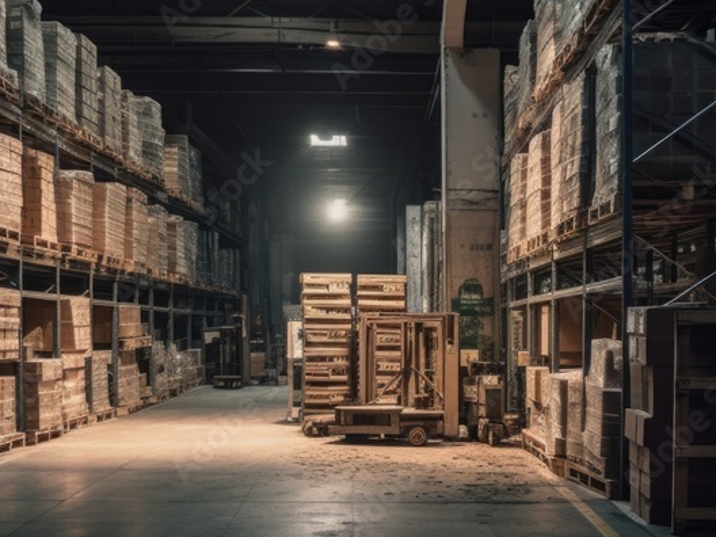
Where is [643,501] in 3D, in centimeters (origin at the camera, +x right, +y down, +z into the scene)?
(241, 196, 848)

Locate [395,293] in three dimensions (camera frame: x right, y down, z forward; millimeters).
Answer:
(637, 427, 16967)

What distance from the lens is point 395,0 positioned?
20912 millimetres

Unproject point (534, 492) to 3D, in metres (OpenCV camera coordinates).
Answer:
(1.80, 2.28, 10.17)

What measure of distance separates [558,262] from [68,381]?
7923mm

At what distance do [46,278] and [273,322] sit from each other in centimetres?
2187

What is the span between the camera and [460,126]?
59.8 ft

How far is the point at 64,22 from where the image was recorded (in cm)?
2120

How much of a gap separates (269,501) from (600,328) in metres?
8.44

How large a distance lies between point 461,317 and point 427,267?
17.5ft

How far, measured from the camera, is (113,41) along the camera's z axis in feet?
70.6

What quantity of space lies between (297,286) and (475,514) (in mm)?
32366

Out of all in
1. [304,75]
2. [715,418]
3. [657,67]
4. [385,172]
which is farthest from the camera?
[385,172]

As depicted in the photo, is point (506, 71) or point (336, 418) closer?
point (336, 418)

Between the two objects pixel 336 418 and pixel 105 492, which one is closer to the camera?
pixel 105 492

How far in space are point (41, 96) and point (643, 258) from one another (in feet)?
32.1

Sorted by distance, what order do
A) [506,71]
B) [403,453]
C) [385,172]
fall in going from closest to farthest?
1. [403,453]
2. [506,71]
3. [385,172]

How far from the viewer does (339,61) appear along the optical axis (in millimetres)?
24422

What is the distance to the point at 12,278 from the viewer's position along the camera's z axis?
14219 mm

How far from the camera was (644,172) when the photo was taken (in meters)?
9.62

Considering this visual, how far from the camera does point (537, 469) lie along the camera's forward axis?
39.1 ft

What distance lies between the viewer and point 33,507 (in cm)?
913

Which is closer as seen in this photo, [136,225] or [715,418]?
[715,418]
